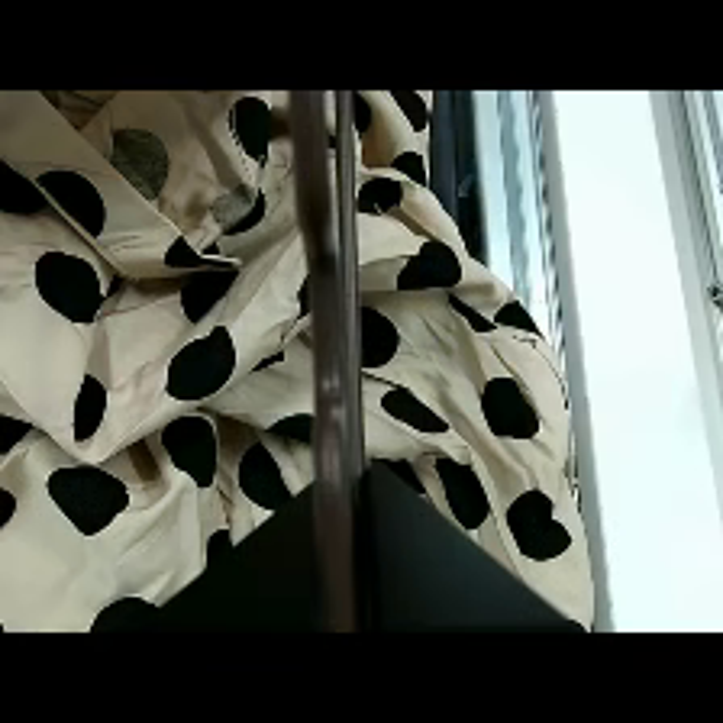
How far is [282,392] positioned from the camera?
267 mm

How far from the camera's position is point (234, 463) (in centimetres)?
28.0

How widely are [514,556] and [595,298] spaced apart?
150 mm

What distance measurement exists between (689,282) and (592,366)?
0.071 m

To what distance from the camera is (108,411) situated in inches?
9.62

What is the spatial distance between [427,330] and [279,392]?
0.063m

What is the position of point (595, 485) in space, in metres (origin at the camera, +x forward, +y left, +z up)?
(0.334, -0.111, -0.049)

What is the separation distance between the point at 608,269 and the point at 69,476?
0.857 ft

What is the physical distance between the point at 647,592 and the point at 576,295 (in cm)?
13.6

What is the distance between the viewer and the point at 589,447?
340 millimetres

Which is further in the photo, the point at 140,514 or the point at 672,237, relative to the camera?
the point at 672,237

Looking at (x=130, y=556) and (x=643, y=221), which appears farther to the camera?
(x=643, y=221)

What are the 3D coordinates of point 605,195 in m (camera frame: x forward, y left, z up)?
(0.385, -0.133, 0.089)

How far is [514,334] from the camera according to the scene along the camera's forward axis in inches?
12.06

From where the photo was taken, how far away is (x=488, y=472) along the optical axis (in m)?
0.279

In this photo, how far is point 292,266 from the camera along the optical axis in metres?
0.239

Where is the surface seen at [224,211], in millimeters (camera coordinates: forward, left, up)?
(277, 40, 58)

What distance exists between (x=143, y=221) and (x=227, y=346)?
6.3 centimetres

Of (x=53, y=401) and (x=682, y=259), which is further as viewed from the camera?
(x=682, y=259)

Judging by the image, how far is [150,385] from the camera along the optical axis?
0.239 metres

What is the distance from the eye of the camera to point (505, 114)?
39.6 centimetres
